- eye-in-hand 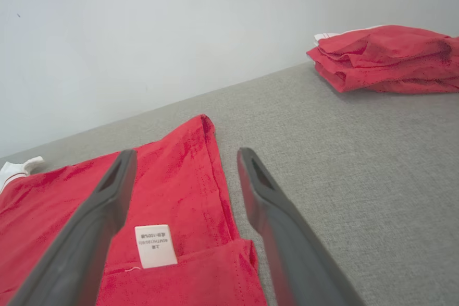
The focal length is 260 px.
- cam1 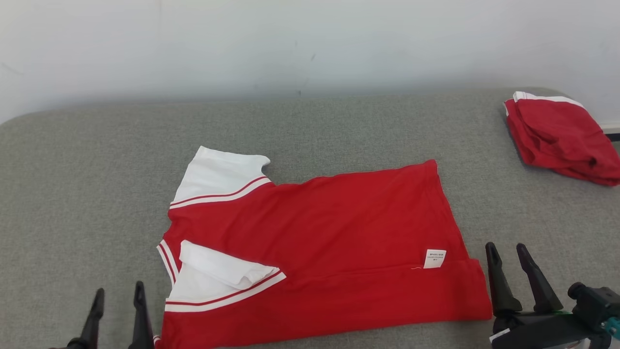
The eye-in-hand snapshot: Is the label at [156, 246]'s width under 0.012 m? no
